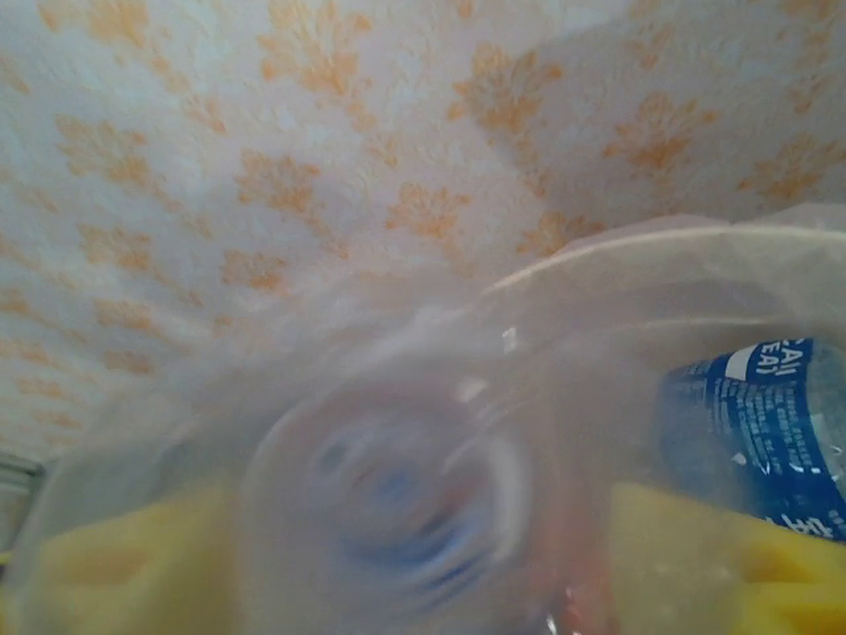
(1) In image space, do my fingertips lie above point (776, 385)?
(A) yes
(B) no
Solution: B
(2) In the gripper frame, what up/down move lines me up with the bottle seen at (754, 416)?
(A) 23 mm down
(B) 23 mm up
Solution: A
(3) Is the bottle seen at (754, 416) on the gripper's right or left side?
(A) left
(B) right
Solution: B
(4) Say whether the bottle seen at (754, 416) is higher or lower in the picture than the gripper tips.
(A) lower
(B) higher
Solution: B
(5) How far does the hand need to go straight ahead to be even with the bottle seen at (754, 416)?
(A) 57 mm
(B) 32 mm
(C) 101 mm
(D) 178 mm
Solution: A
